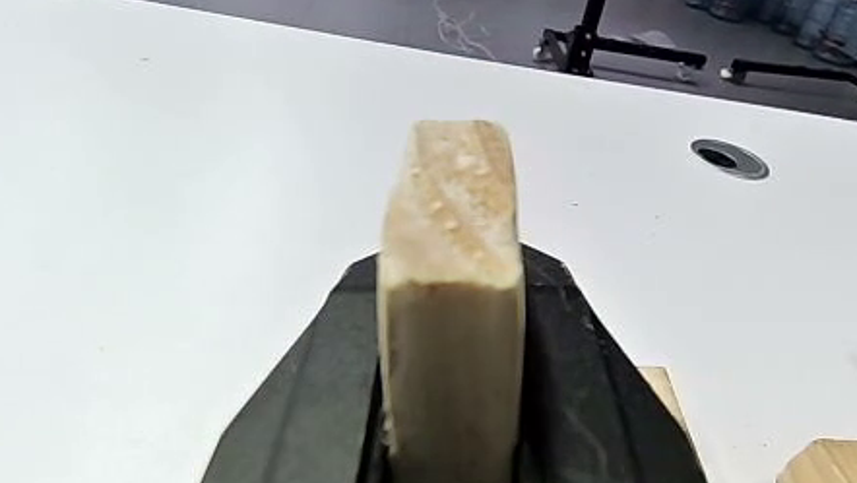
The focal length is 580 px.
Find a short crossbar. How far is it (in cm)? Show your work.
Position in the image: (452, 266)
Opposite edges: (380, 376), (522, 376)
Apparent size = 522 − 380 = 142 px
Actual size ≈ 1.4 cm
Distance = focal length × actual size ÷ apparent size = 580 × 1.4 ÷ 142 = 5.7 cm
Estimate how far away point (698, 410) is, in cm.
23.8
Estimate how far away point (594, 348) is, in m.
0.068
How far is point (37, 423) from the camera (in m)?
0.185
